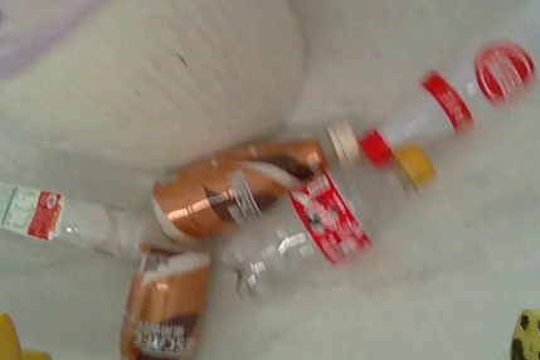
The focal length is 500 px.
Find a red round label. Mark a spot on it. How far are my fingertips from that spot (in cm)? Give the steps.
Where the fingertips would meet: at (263, 338), depth ≈ 9.3 cm
Red round label: at (504, 64), depth ≈ 32.8 cm
Ahead = object depth − fingertip depth = 32.8 − 9.3 = 23.5 cm
Right of the fingertips ≈ 16.4 cm
Down from the fingertips ≈ -9.3 cm
Total distance = √(ahead² + right² + down²) = √(23.5² + 16.4² + (-9.3)²) = 30.1 cm
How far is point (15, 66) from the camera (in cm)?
24.5
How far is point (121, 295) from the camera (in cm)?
44.1
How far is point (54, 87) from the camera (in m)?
0.272
